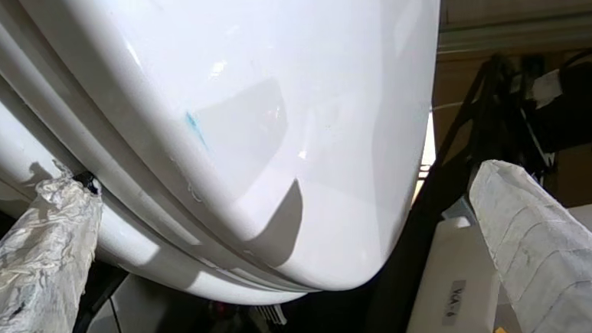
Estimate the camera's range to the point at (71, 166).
around 5.0 in

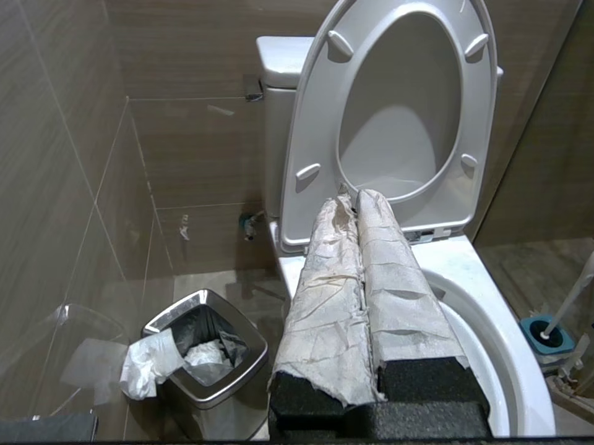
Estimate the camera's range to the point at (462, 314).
around 29.9 in

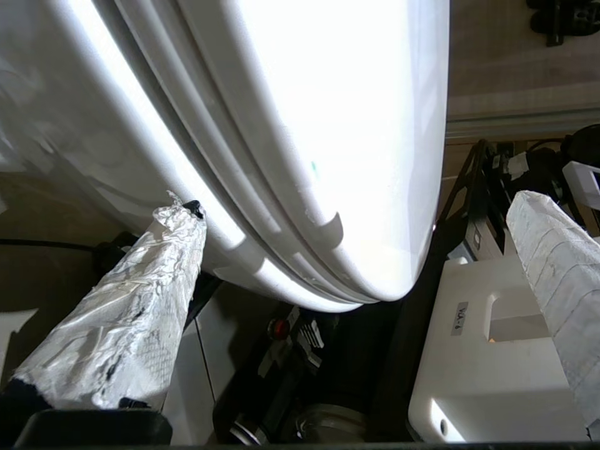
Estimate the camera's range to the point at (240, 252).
around 6.7 in

